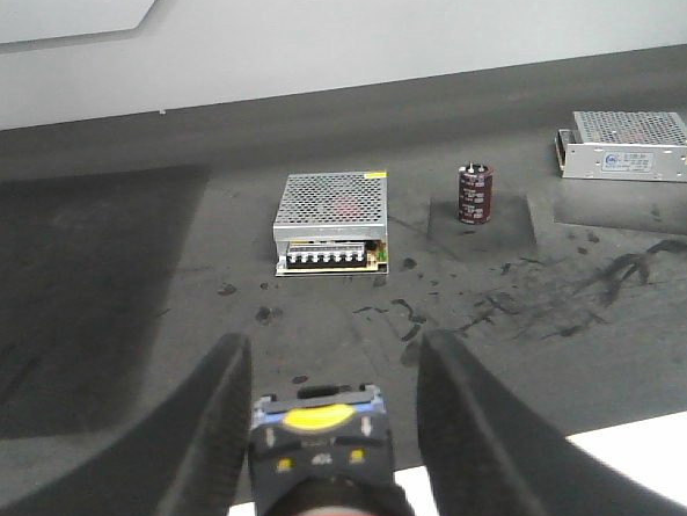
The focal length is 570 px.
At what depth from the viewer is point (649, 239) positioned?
0.501 m

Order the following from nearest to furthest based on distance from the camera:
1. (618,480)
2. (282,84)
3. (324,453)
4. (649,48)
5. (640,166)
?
1. (618,480)
2. (324,453)
3. (640,166)
4. (282,84)
5. (649,48)

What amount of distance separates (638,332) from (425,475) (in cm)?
20.6

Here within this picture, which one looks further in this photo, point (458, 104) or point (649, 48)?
point (649, 48)

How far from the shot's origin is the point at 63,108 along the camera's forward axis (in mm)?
874

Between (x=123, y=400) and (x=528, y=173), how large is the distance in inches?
18.13

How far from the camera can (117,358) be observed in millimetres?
418

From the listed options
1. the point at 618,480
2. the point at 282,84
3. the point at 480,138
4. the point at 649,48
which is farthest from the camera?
the point at 649,48

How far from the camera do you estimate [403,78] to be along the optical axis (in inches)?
37.43

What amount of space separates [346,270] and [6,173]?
0.509 meters

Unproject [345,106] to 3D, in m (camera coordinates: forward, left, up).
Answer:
(0.857, -0.003, 0.230)

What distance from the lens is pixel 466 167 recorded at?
0.529m

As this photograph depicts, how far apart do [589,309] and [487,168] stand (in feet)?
0.525

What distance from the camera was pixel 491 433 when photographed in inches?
3.12

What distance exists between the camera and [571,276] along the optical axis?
46.3cm

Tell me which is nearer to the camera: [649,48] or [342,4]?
[342,4]

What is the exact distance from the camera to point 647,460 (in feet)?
0.964

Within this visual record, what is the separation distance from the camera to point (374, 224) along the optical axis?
475 millimetres

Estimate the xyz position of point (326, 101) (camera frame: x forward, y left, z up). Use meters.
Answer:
(0.885, 0.027, 0.245)

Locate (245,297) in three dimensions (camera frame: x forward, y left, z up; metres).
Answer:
(0.470, 0.080, -0.032)

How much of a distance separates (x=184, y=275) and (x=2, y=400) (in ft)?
0.536

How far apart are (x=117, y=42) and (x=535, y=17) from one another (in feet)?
2.181

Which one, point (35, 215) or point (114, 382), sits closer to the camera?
point (114, 382)
